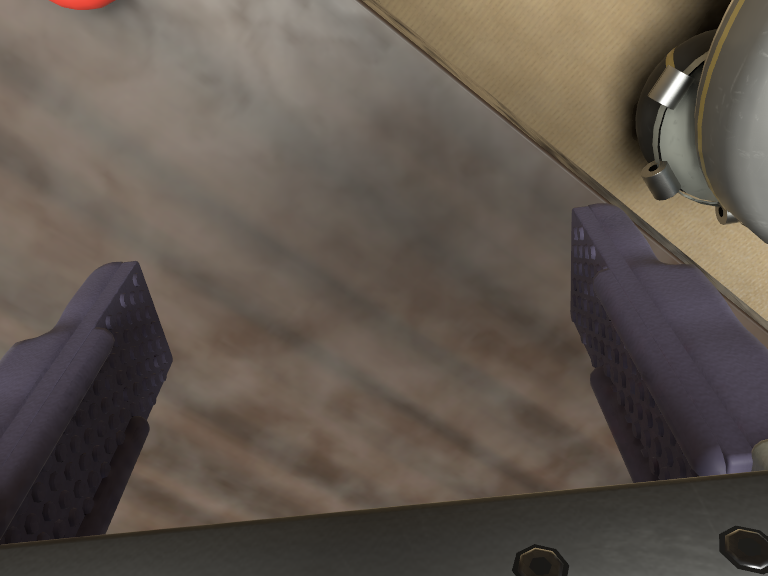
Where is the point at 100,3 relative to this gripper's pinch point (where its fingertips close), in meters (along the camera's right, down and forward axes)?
(-0.105, -0.111, 0.108)

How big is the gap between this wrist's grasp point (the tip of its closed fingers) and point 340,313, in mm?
210

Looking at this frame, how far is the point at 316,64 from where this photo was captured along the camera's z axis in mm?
297

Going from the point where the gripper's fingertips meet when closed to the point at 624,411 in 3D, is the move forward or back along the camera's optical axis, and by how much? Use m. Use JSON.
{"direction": "back", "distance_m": 0.034}

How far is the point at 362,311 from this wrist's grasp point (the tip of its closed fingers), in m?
0.209

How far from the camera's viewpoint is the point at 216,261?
34.5 cm

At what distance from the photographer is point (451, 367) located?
0.383 m

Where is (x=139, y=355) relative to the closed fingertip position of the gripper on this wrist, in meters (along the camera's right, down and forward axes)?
(-0.047, 0.015, -0.010)

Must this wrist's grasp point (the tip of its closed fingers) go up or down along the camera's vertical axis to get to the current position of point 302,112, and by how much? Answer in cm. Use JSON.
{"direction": "up", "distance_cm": 8.0}

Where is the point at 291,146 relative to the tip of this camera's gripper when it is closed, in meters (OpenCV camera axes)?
(-0.038, -0.066, 0.162)

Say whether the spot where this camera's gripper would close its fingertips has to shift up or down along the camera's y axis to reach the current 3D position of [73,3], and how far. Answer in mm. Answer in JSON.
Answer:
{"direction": "up", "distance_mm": 108}

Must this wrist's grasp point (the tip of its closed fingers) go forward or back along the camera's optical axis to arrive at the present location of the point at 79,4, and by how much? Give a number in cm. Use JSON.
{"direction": "forward", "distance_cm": 10.4}

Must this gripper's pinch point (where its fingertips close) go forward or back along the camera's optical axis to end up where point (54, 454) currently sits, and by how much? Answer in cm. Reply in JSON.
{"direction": "back", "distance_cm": 4.5}

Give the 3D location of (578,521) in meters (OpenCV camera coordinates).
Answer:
(0.018, 0.022, 0.062)

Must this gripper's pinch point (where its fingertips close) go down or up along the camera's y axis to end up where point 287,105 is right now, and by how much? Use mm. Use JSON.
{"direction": "up", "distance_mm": 83}

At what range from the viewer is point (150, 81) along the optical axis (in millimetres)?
299

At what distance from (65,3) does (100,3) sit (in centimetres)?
1.2

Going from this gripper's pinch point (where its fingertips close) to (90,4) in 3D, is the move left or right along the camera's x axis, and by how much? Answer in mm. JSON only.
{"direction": "left", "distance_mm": 108}
